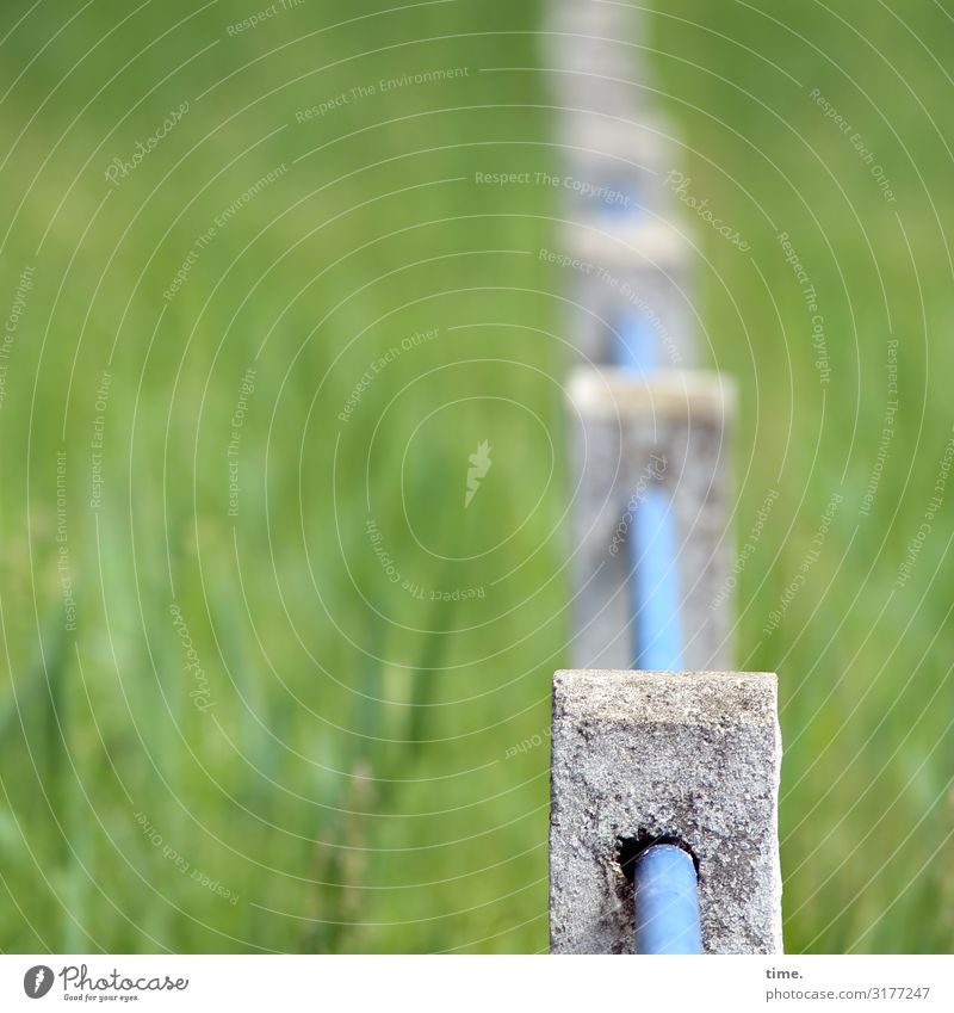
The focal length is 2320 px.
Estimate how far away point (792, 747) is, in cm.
191.5
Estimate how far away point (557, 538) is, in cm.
249.5
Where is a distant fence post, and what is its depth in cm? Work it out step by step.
Position in the image: (625, 486)
Edge pixels: (630, 667), (649, 378)
Apparent size = √((649 - 630)² + (667 - 378)²) = 290 px
True size ≈ 23.4 cm
Depth = focal length · true size / apparent size = 2320 · 23.4 / 290 = 187.2 cm
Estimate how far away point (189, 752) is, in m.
1.898
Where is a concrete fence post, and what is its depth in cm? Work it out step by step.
Position in the image: (664, 795)
Edge pixels: (631, 952), (664, 673)
Apparent size = √((664 - 631)² + (952 - 673)²) = 281 px
True size ≈ 15.8 cm
Depth = focal length · true size / apparent size = 2320 · 15.8 / 281 = 130.4 cm
